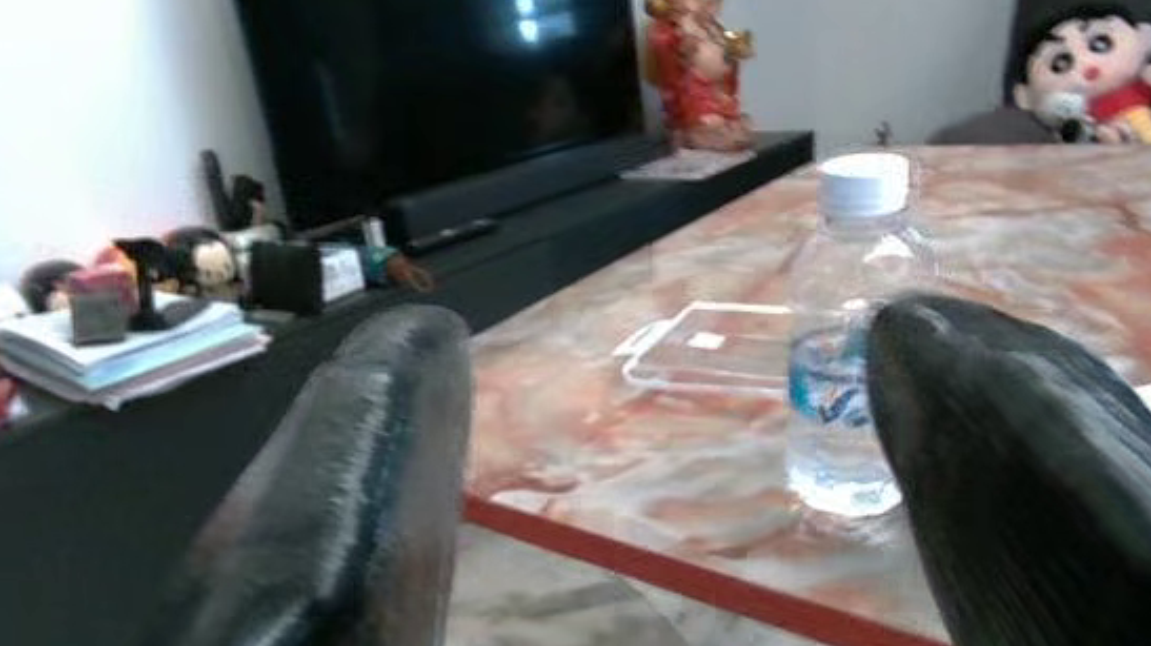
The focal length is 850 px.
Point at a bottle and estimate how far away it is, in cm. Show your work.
Position in the image: (863, 257)
Edge pixels: (825, 513), (882, 153)
Size in the image = sqrt((882 - 825)^2 + (513 - 153)^2) = 364 px
True size ≈ 13.8 cm
Distance from the camera = focal length * true size / size in the image = 850 * 13.8 / 364 = 32.2 cm
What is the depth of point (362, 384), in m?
0.071
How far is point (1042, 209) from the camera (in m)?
0.782
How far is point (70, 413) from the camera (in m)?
0.961
